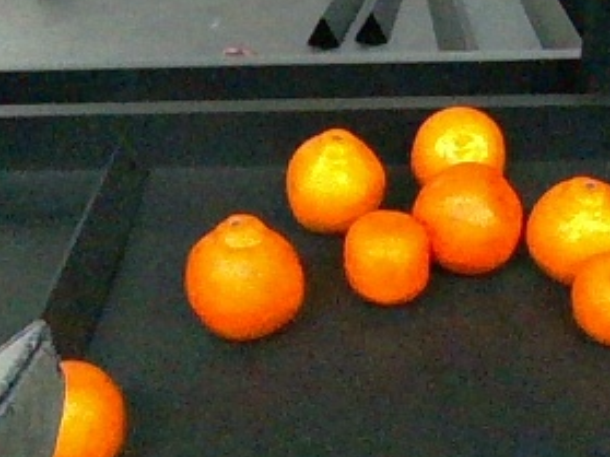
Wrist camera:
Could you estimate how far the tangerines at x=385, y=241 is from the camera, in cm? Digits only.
73.1
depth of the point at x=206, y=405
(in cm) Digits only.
67.1
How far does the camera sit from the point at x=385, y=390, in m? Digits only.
0.679
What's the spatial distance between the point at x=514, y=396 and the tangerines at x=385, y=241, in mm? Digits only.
161
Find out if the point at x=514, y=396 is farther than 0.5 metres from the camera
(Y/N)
Y.
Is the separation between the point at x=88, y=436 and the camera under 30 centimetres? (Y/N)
N.
